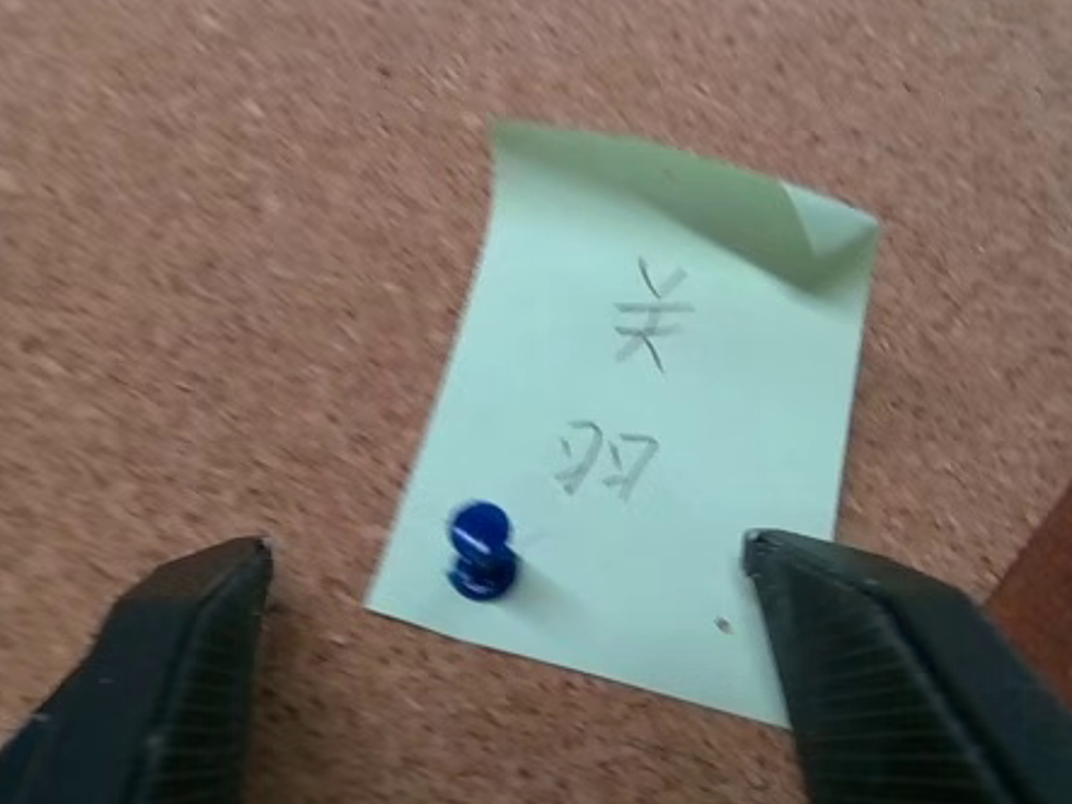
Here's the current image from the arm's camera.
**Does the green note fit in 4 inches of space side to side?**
yes

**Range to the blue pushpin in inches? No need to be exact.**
about 4 inches

